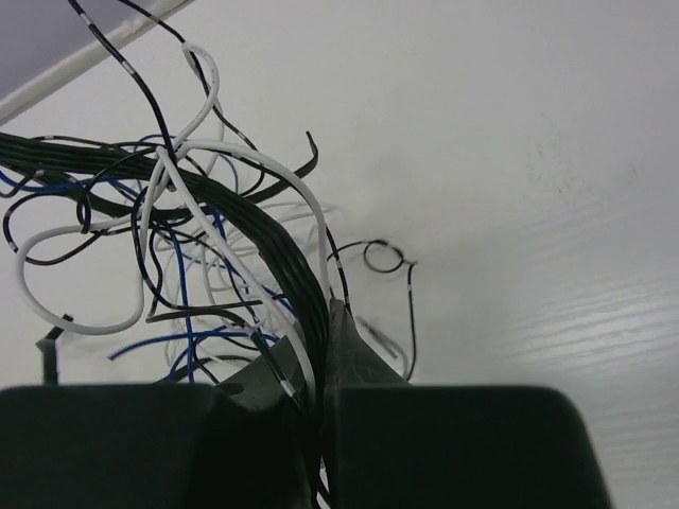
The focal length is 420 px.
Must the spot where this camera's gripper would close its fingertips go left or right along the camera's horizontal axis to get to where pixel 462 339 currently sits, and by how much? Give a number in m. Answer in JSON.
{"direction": "right", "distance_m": 0.061}

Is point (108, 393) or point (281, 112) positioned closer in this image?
point (108, 393)

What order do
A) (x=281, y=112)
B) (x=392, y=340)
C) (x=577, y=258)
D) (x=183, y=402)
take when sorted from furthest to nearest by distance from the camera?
(x=281, y=112) → (x=392, y=340) → (x=577, y=258) → (x=183, y=402)

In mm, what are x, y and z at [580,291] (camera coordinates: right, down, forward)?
(103, 15, 180)

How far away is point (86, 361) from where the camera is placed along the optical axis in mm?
285

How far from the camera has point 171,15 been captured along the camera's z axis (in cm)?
36.5

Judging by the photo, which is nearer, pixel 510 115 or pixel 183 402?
pixel 183 402

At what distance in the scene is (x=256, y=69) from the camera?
29.8 cm

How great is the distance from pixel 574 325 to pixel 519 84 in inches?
4.96

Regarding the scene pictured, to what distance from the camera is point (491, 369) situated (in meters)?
0.185

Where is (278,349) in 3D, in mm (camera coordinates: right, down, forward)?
(-15, 22, 99)

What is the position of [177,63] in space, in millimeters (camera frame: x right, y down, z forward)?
(-133, -158, 338)

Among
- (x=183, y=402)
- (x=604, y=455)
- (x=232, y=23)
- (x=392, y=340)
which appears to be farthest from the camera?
(x=232, y=23)

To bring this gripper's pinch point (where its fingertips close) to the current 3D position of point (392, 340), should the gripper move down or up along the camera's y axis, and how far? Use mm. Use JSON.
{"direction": "down", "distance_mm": 22}

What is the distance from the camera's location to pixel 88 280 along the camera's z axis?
1.007 ft

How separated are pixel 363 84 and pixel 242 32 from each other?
0.125 meters

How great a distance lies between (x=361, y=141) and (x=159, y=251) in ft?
0.519

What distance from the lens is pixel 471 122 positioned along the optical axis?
0.727 feet

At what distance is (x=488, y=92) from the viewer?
0.730 feet

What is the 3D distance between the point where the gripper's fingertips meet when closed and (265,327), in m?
0.091

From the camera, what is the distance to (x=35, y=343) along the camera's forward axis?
0.311 meters

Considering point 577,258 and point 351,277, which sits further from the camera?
point 351,277

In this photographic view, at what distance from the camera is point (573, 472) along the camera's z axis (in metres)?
0.030

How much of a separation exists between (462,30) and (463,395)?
10.16 inches

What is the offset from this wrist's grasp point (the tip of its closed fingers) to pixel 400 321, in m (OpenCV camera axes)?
(0.034, 0.013, 0.058)

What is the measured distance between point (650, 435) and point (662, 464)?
1.0 centimetres

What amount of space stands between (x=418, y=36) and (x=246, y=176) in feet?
0.448
